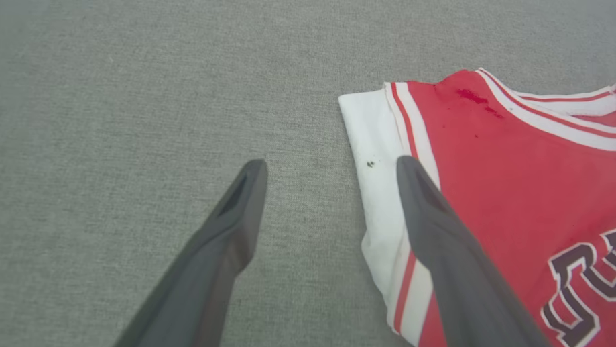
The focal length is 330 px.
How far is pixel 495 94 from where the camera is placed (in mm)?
213

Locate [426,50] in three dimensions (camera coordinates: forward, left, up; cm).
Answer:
(25.4, -9.7, 10.1)

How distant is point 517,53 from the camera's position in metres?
0.262

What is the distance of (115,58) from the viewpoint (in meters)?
0.233

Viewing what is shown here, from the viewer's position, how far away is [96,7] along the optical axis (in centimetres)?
25.7

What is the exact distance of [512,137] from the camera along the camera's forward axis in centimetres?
19.7

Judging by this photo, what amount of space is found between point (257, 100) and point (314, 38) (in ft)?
0.246

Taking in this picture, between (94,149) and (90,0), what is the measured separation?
142 millimetres

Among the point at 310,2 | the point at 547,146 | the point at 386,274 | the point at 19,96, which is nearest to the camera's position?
the point at 386,274

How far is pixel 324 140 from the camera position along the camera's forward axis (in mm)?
211

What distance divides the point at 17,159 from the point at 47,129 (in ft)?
0.073

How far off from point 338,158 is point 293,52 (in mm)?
95

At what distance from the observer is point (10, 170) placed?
0.197m

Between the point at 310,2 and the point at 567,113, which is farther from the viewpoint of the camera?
the point at 310,2

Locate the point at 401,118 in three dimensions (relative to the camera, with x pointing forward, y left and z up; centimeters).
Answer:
(20.6, -6.0, 3.5)

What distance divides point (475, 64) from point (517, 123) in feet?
0.241

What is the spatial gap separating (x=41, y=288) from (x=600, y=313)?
0.269 metres

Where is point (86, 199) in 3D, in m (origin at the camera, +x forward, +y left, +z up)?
(0.192, 0.119, -0.013)

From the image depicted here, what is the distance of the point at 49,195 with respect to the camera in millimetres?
192

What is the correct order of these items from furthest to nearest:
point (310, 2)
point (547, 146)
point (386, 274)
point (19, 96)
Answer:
1. point (310, 2)
2. point (19, 96)
3. point (547, 146)
4. point (386, 274)

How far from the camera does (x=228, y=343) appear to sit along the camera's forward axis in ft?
0.561

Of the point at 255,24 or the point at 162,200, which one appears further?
the point at 255,24

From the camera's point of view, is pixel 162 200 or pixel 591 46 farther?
pixel 591 46
